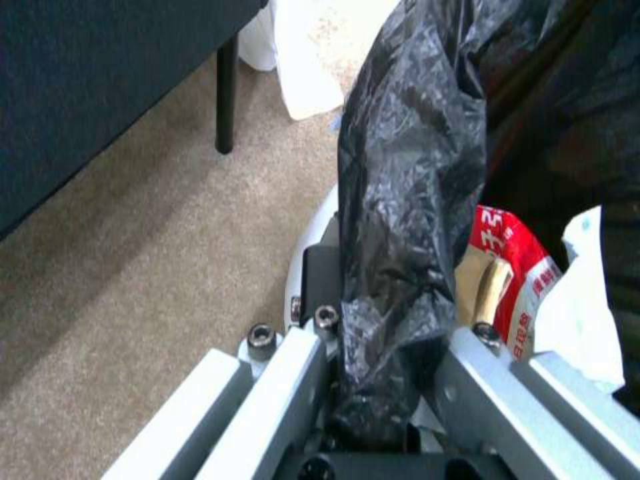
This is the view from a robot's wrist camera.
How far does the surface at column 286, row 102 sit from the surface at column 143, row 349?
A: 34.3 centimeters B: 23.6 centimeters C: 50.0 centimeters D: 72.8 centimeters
A: 34.3 centimeters
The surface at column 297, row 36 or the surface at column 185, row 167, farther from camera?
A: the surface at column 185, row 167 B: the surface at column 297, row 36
B: the surface at column 297, row 36
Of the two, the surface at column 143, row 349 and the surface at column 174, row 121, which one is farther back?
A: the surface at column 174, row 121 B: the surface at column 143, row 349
A: the surface at column 174, row 121
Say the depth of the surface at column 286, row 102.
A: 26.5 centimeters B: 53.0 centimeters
B: 53.0 centimeters
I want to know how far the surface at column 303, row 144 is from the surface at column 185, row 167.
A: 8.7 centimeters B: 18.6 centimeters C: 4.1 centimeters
B: 18.6 centimeters
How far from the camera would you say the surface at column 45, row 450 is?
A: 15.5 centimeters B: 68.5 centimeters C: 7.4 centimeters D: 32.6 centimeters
D: 32.6 centimeters
